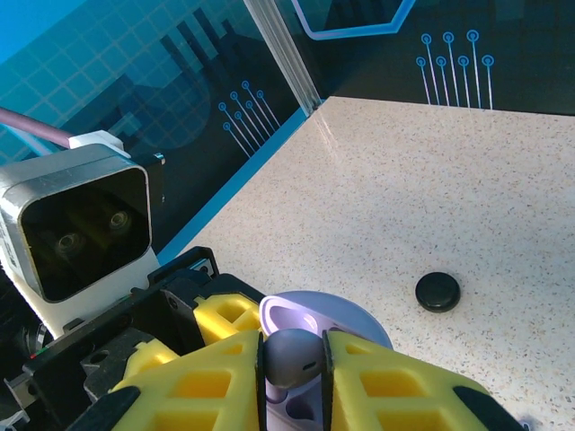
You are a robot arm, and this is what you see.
Please determine how far apart pixel (137, 167) and pixel (353, 295) are.
A: 1204 mm
B: 2108 mm
C: 393 mm
D: 688 mm

C: 393 mm

what's the real distance the counter seen at (449, 180) to pixel (358, 130)
A: 237 mm
B: 127 mm

A: 237 mm

Distance of the counter seen at (449, 180) from the lens?
A: 513 mm
B: 4811 mm
C: 1082 mm
D: 2281 mm

A: 513 mm

What's the extra depth of pixel (389, 59) beyond pixel (137, 167)?
A: 515 mm
B: 348 mm

A: 515 mm

how far pixel (59, 391) from pixel (389, 59)
A: 673 mm
B: 1257 mm

A: 673 mm

Pick the nearer of pixel (368, 248) and pixel (358, 130).
A: pixel (368, 248)
B: pixel (358, 130)

A: pixel (368, 248)

Determine the distance from pixel (368, 248) to pixel (490, 391).
A: 100 mm
B: 226 mm
C: 66 mm
D: 150 mm

B: 226 mm

Report the depth value at pixel (490, 391).
A: 586 mm
B: 1032 mm
C: 1819 mm
D: 332 mm

D: 332 mm

